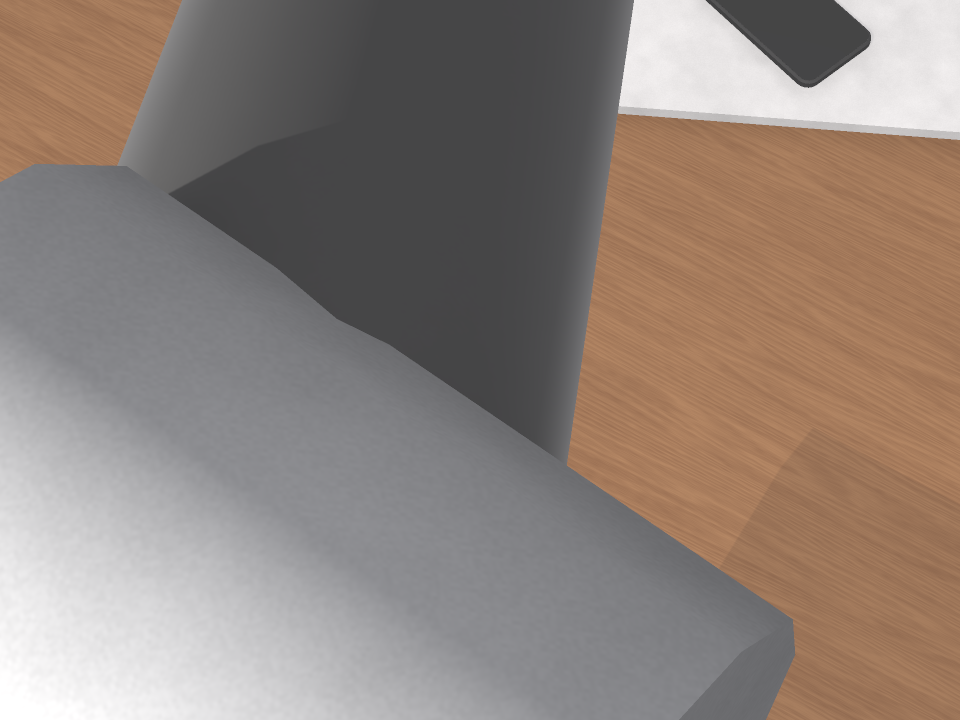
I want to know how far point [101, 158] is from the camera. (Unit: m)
1.71 metres.
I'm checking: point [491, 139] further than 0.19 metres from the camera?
Yes.
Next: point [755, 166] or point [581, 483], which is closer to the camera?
Point [581, 483].
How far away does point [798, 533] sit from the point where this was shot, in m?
1.57 metres.
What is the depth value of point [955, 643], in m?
1.54 metres.
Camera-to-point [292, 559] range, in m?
0.23 metres.
